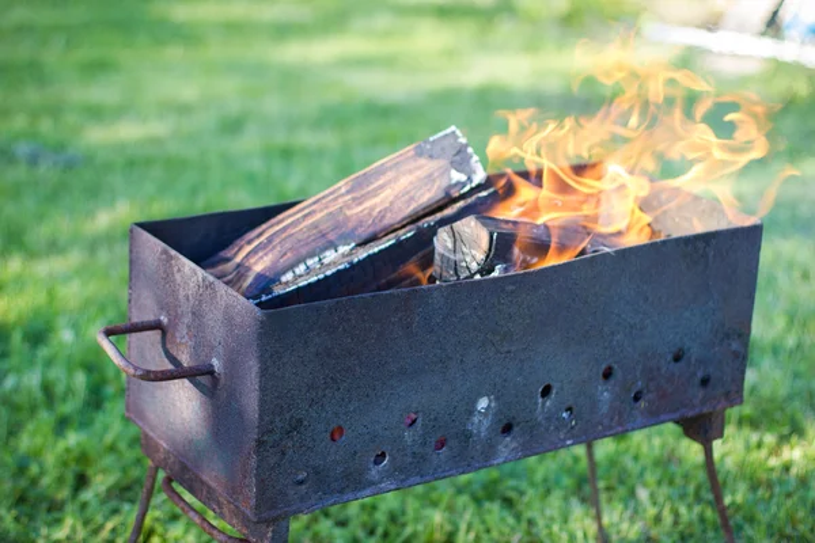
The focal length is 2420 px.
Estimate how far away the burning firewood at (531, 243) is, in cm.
214.8
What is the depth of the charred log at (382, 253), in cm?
215.7
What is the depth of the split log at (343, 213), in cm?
219.6
